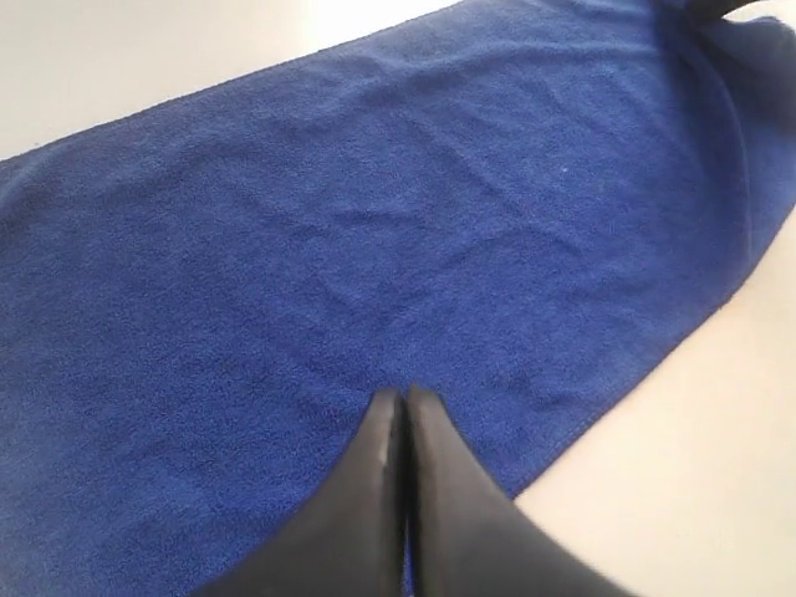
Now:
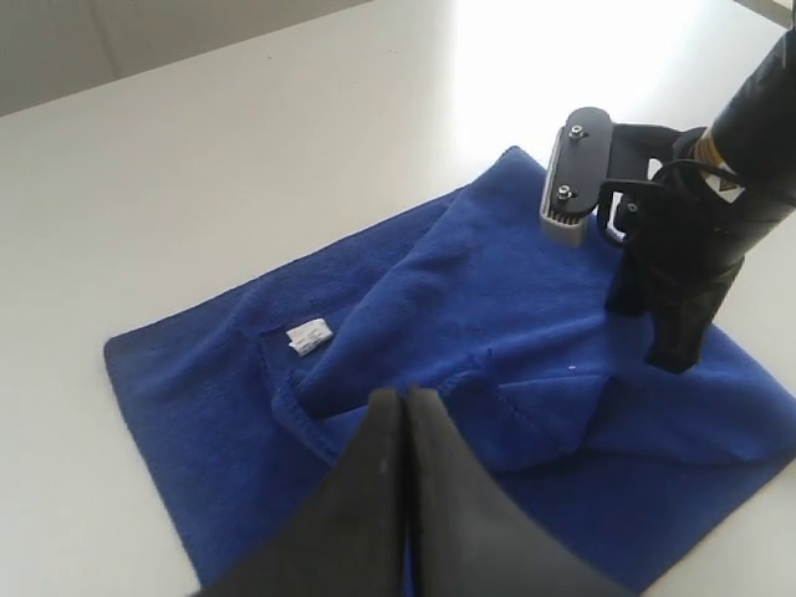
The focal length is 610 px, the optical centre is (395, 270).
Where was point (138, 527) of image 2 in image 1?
out of view
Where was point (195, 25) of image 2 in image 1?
out of view
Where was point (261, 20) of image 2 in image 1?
out of view
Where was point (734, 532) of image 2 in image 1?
[627, 431]
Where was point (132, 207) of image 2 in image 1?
out of view
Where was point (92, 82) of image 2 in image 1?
out of view
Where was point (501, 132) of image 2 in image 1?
out of view
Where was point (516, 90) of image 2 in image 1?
out of view
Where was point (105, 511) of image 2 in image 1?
out of view
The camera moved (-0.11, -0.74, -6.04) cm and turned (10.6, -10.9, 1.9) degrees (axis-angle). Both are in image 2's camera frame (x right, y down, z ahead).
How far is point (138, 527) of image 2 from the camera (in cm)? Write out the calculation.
Match in image 1: out of view, so can't triangulate
Depth ≈ 32.6 cm
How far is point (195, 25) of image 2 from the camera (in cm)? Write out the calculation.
Match in image 1: out of view, so can't triangulate
Depth ≈ 66.4 cm
